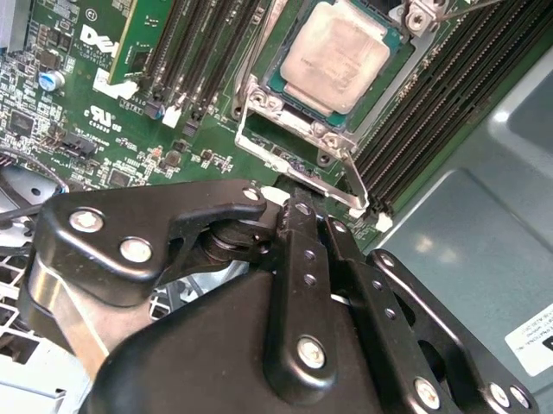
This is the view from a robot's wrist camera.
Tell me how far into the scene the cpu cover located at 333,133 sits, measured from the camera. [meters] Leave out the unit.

0.188

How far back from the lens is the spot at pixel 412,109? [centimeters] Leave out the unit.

18.4

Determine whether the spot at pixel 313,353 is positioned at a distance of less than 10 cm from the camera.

yes

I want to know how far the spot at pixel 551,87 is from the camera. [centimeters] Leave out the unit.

16.6

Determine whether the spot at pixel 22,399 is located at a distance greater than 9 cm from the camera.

yes

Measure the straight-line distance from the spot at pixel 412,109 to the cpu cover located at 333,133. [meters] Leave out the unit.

0.045

